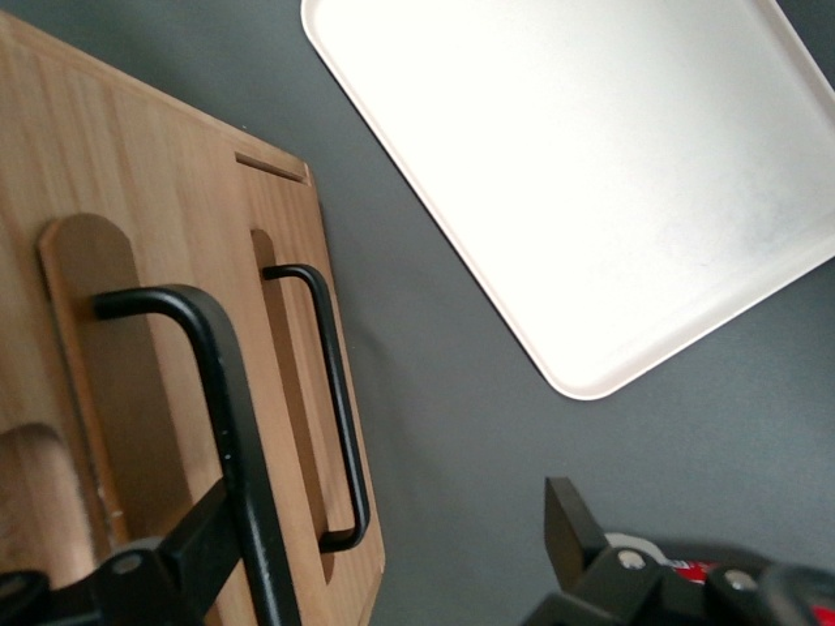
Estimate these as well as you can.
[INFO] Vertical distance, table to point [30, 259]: 11.5 inches
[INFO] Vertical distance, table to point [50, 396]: 11.7 inches
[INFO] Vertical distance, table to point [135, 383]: 10.8 inches
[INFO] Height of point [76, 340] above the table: 11.4 inches
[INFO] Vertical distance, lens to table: 15.8 inches
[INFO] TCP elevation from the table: 10.1 inches
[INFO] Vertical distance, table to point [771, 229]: 0.0 inches
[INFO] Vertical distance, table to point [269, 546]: 11.1 inches
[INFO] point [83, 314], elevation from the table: 11.2 inches
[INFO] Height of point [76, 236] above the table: 11.0 inches
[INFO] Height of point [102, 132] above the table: 9.9 inches
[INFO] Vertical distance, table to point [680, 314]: 0.0 inches
